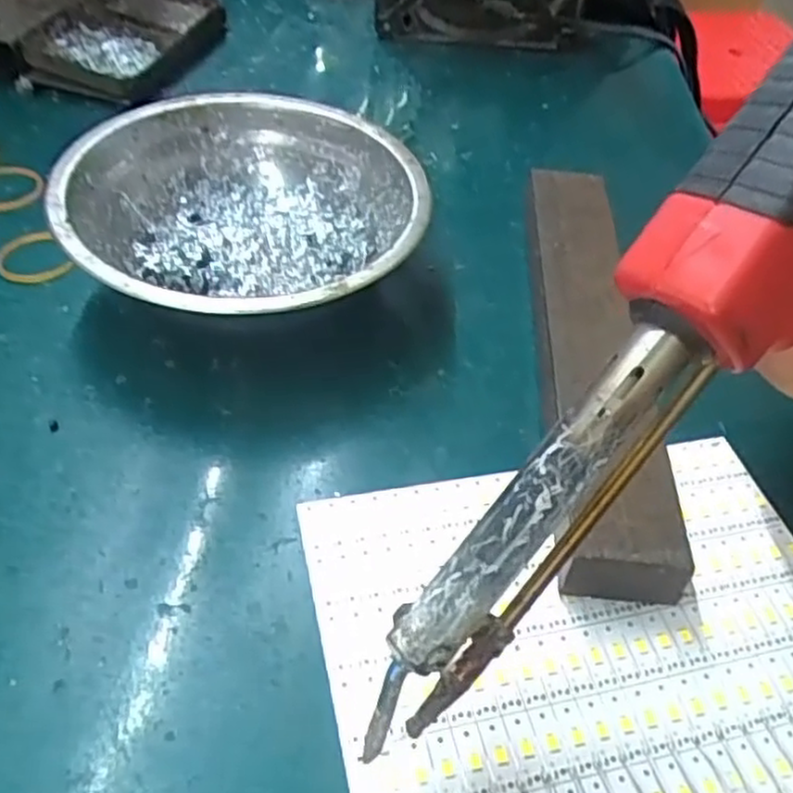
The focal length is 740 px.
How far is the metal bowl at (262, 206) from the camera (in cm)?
27.1
